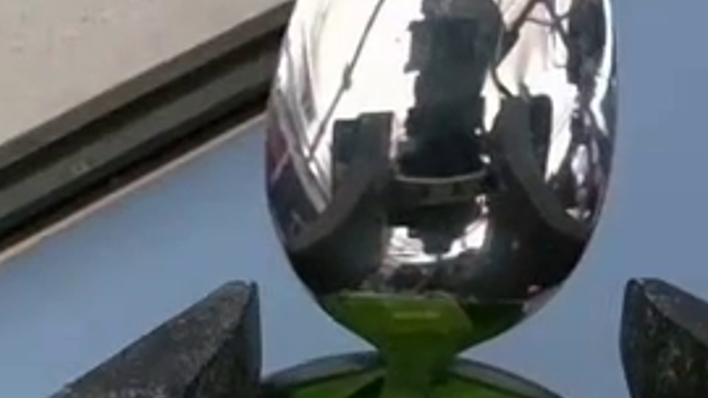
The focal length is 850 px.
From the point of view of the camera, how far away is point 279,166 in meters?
0.11

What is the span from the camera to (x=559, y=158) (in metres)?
0.10

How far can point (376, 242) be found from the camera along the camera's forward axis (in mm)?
101

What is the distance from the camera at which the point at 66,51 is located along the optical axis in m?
1.11

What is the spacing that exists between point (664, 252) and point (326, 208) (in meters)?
0.17

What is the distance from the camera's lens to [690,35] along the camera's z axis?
0.871 feet

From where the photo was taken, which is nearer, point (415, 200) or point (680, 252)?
point (415, 200)

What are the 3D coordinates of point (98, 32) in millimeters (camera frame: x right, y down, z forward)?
(-335, -219, 1118)

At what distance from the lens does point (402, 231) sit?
100 millimetres

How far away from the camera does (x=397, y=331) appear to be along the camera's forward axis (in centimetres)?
10.5

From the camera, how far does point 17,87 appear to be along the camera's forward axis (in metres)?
1.09

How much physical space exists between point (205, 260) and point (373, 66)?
0.479ft

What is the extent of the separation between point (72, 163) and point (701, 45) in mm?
193

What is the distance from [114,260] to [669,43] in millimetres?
181

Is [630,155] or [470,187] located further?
[630,155]

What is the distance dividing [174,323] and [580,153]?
2.01 inches

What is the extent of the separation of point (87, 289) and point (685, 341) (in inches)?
7.17

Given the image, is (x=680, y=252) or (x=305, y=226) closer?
(x=305, y=226)

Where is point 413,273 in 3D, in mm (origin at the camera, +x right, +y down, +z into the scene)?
(7, 9, 101)

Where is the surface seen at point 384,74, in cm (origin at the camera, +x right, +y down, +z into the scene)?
(0.4, -1.5, 10.1)

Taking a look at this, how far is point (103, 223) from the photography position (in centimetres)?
23.9
